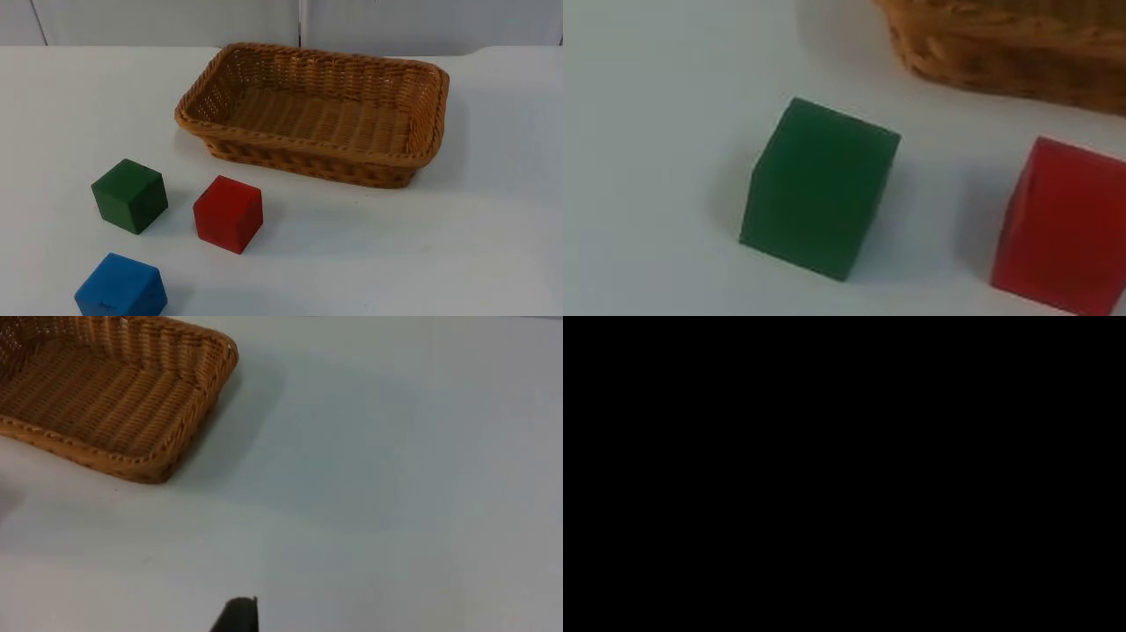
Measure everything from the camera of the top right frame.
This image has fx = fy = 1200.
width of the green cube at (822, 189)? 5.1 cm.
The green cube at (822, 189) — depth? 48.3 cm.
